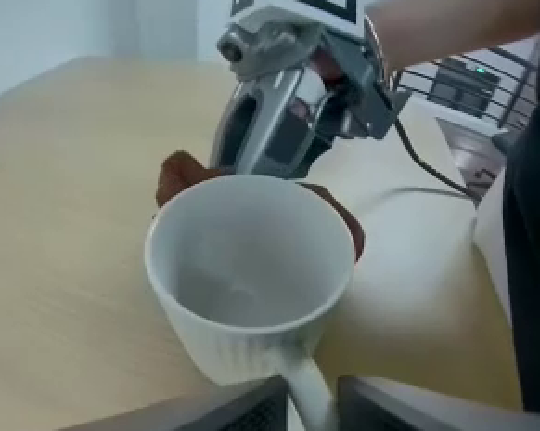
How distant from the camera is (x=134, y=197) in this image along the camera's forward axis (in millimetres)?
286

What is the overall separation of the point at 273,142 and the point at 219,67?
57.9 cm

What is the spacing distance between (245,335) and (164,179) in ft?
0.36

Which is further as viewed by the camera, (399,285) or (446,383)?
(399,285)

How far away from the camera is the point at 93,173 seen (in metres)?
0.31

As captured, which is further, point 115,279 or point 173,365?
point 115,279

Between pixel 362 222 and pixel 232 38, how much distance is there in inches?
7.87

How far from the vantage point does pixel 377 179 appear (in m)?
0.33

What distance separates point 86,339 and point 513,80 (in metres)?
3.54

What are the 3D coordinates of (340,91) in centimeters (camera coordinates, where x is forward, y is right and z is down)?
(17.9, 4.7, -8.5)

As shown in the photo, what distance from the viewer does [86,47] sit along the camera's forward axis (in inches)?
30.04

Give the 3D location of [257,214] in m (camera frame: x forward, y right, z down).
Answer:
(0.145, -0.007, -0.001)

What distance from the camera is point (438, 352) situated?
0.17m

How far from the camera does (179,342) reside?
179mm

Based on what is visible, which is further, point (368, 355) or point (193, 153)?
point (193, 153)

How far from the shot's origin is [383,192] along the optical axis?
1.010 ft

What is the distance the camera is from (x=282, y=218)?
143mm
